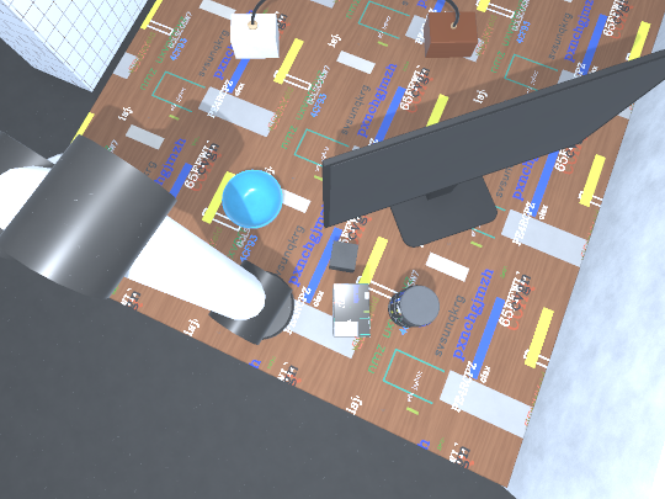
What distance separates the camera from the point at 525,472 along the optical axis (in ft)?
2.94

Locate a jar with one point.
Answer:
(414, 307)

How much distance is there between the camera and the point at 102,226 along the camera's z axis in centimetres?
37.8

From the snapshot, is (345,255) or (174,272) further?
(345,255)

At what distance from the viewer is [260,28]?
3.225ft

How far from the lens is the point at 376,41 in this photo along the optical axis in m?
1.06

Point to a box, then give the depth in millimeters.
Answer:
(351, 309), 784 millimeters

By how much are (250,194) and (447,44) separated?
1.862ft

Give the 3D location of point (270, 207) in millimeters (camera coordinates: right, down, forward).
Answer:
(-140, -95, 980)

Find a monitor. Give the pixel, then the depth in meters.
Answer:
(483, 149), 0.705 meters

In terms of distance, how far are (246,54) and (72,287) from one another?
2.718 ft

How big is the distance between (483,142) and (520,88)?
1.608 feet

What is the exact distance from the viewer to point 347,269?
3.005 feet

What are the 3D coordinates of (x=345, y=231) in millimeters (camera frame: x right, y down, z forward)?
(28, -42, 978)

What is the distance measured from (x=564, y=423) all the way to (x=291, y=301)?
1.839 ft

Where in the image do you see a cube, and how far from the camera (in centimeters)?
[344, 256], 91.3 centimeters

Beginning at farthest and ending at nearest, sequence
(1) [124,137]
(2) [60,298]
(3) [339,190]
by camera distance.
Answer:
(2) [60,298], (1) [124,137], (3) [339,190]

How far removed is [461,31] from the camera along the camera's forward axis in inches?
39.59

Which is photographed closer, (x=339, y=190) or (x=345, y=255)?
(x=339, y=190)

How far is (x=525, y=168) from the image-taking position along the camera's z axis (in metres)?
1.01

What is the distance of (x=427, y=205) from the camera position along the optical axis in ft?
3.22
